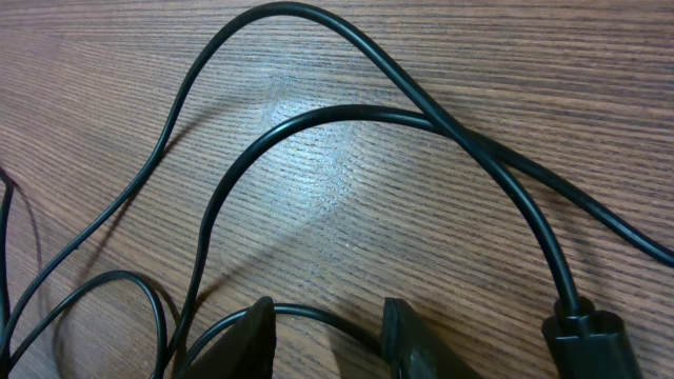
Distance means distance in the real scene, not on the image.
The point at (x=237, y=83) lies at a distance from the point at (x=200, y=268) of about 77 millimeters.
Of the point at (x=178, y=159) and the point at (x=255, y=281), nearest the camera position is the point at (x=255, y=281).
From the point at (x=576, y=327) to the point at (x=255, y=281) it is 98 millimeters.
